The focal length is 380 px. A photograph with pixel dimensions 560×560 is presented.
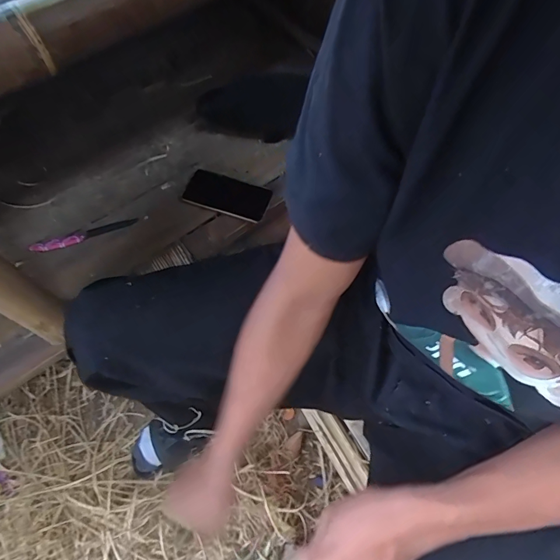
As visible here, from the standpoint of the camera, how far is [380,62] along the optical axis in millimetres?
186

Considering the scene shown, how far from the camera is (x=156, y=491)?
70.7 centimetres

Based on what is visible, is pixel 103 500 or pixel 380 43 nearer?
pixel 380 43

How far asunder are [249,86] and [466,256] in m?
0.680

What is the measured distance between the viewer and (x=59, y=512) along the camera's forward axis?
713 millimetres

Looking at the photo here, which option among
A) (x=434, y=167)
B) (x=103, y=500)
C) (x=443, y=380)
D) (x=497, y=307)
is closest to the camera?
(x=434, y=167)

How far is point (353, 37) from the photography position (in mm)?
194

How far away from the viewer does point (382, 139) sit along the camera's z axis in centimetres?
21.3

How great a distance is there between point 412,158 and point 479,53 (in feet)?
0.188

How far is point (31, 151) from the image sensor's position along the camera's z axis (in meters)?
0.737

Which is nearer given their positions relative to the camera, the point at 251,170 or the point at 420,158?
the point at 420,158

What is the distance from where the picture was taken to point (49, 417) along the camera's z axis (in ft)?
2.643

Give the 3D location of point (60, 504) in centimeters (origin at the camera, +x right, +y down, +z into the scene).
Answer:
(-40.4, 41.5, 70.8)

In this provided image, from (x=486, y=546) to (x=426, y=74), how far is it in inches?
14.27

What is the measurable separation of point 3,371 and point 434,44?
72.1 cm

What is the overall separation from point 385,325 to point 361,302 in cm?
3.5

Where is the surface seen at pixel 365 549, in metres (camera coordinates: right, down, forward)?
(0.071, 0.224, 0.319)

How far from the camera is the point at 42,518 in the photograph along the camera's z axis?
2.313 ft

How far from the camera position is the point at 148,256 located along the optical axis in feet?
2.270

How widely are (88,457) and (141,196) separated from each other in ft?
1.746

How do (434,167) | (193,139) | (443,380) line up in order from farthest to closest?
(193,139), (443,380), (434,167)

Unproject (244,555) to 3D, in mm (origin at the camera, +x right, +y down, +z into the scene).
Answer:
(-65, 501, 698)

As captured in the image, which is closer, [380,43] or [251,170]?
[380,43]
